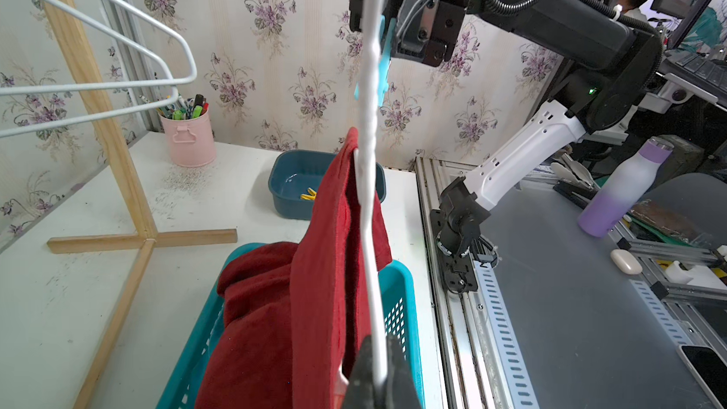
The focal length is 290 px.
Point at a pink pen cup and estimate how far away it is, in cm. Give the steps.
Position in the image: (190, 138)
Endpoints: (185, 120), (194, 166)
Span in the image = √((194 - 185)² + (166 - 120)²) = 47 px
Actual span ≈ 10.5 cm
Depth = focal length · actual span / span in the image = 290 · 10.5 / 47 = 64.8 cm
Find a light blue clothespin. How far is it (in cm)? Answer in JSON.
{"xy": [391, 27], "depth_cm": 20.4}
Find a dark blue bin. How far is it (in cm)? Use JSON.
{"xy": [299, 169], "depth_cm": 70.3}
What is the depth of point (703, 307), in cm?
63.7
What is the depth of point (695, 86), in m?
0.48
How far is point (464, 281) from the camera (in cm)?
55.9
